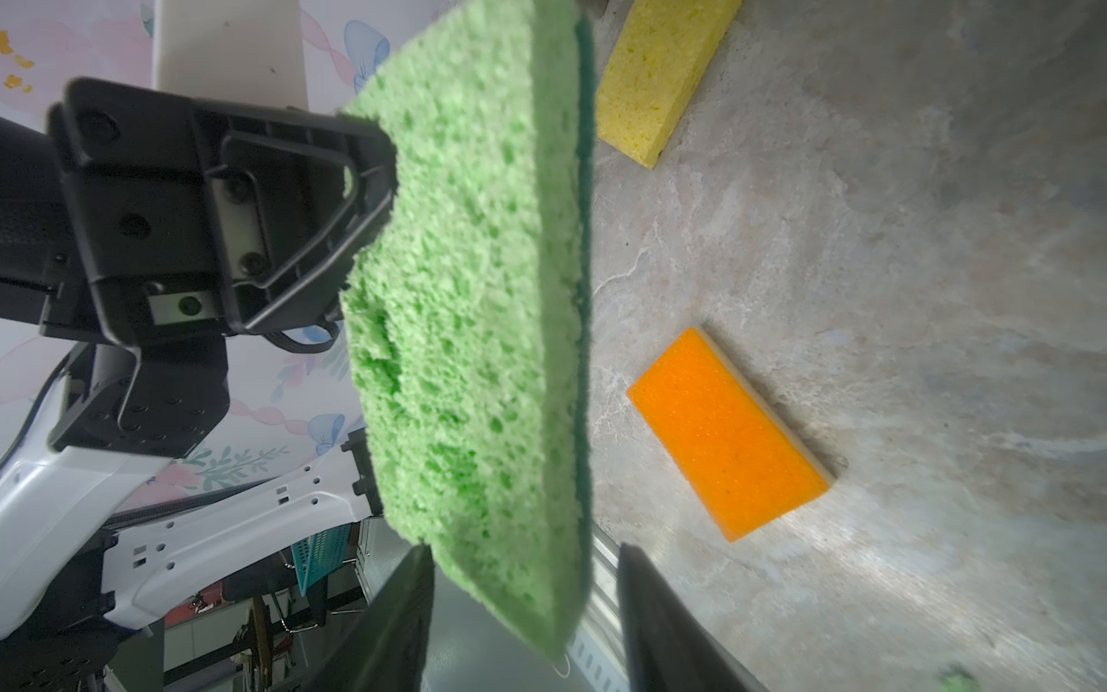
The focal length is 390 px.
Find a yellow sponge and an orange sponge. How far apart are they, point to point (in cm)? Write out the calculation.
Yellow sponge: at (670, 37), depth ≈ 26.8 cm
Orange sponge: at (747, 465), depth ≈ 24.0 cm
Offset across the image ≈ 27.1 cm
Depth offset = 26.8 - 24.0 = 2.8 cm
Total distance = √(offset across the image² + depth offset²) = √(27.1² + 2.8²) = 27.2 cm
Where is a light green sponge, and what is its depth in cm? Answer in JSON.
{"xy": [463, 296], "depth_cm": 7.6}
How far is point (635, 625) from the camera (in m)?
0.083
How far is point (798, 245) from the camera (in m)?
0.230
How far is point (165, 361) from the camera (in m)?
0.193
